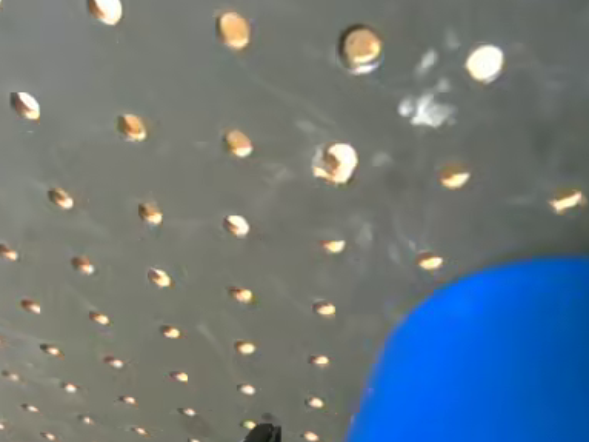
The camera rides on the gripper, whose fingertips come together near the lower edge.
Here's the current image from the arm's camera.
[INFO] wrist-cam gripper alignment to the roll at (x=582, y=395) (m; count right and down as positive): (0.03, -0.03)
